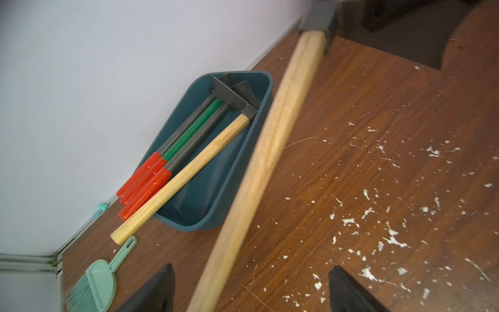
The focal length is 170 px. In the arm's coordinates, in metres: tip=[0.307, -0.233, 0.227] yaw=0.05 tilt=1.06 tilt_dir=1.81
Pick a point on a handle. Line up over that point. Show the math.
Handle: pixel (122, 254)
Where the gripper would land: (296, 280)
Offset right in the picture ≈ -0.376 m
Offset up in the picture ≈ 0.054 m
Picture right, in the arm's axes = (cos(yaw), sin(yaw)) = (cos(0.05), sin(0.05)) = (0.999, 0.050)
Picture up, in the arm's axes = (-sin(yaw), cos(yaw)) = (-0.050, 0.999)
Move = offset right × picture right + offset up × picture up = -0.376 × (0.999, 0.050) + 0.054 × (-0.050, 0.999) = (-0.378, 0.035) m
Goal = tip + move = (0.307, -0.233) + (-0.378, 0.035) = (-0.071, -0.198) m
Length of the move = √((-0.378)² + 0.035²) = 0.380 m
Lined up before moving (within 0.02 m)? 0.380 ≥ 0.02, so no
